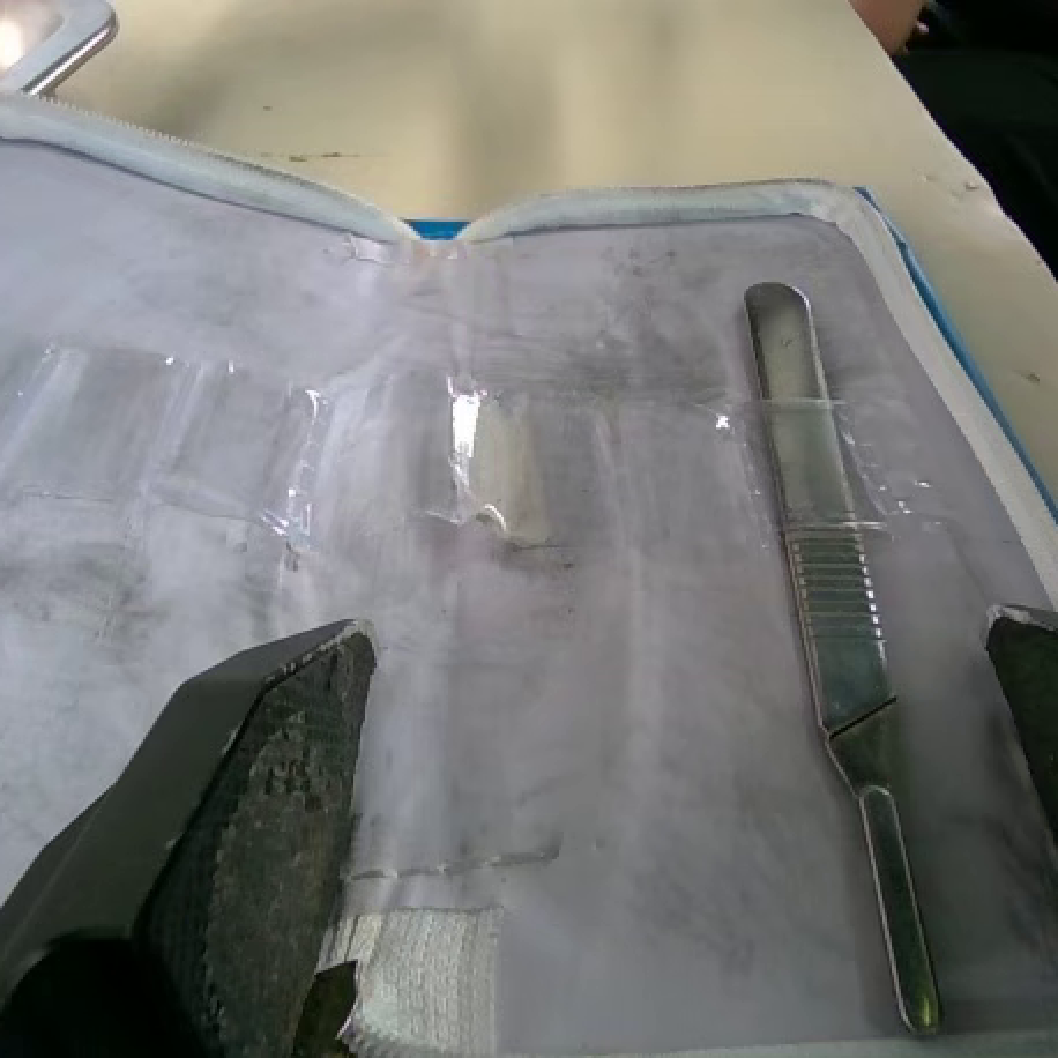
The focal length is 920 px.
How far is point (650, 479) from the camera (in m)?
0.125
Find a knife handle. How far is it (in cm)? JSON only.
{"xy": [906, 945], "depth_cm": 8.2}
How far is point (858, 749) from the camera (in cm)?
9.6
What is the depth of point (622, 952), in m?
0.082
